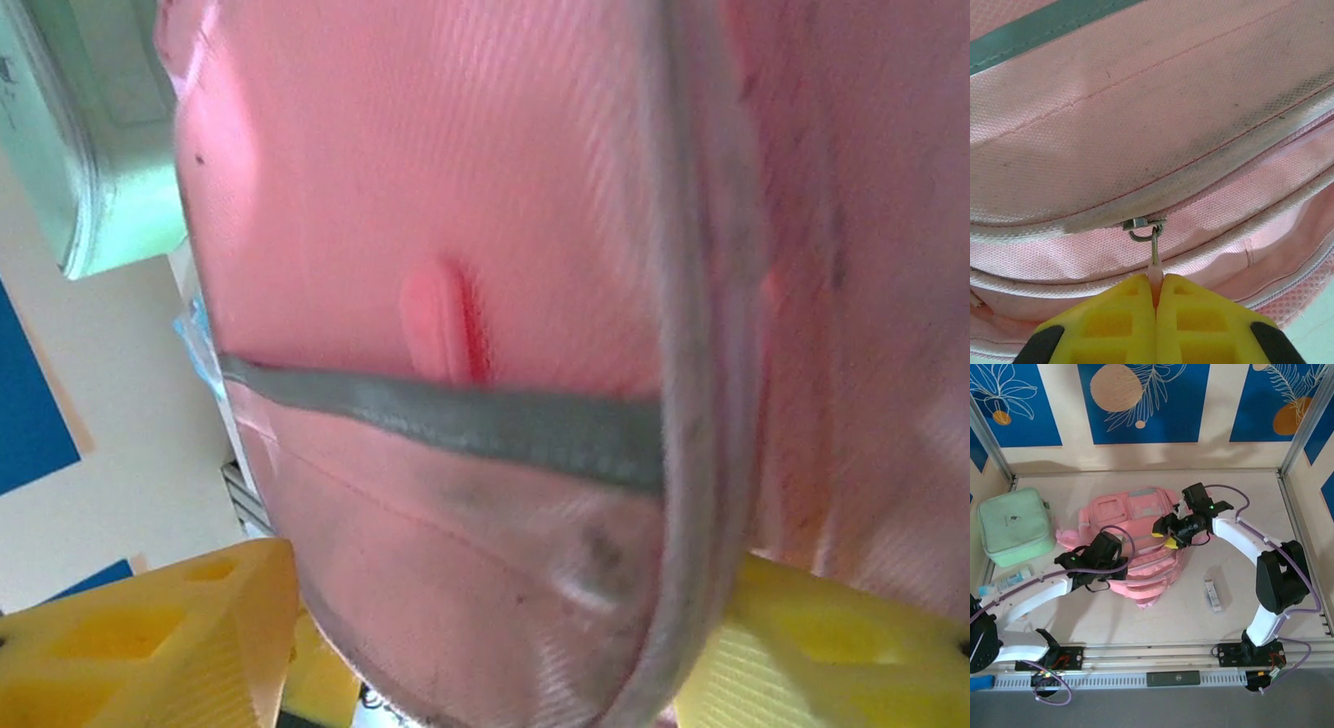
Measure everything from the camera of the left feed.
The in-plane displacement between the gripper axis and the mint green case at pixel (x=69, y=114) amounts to 23 cm to the left and 2 cm up.
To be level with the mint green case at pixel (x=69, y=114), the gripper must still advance 31 cm.
